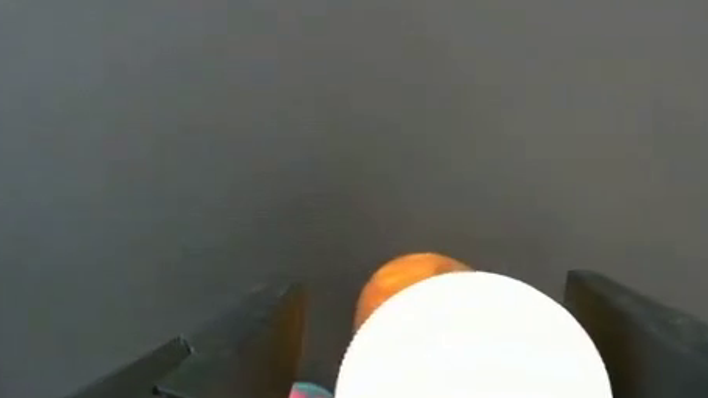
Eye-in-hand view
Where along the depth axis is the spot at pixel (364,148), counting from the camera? 144 millimeters
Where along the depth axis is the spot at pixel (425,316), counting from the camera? 81 millimeters
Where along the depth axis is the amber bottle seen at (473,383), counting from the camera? 79 millimeters
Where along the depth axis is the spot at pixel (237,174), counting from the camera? 144 millimeters
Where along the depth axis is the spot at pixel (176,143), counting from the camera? 144 millimeters
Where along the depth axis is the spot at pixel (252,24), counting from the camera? 144 millimeters
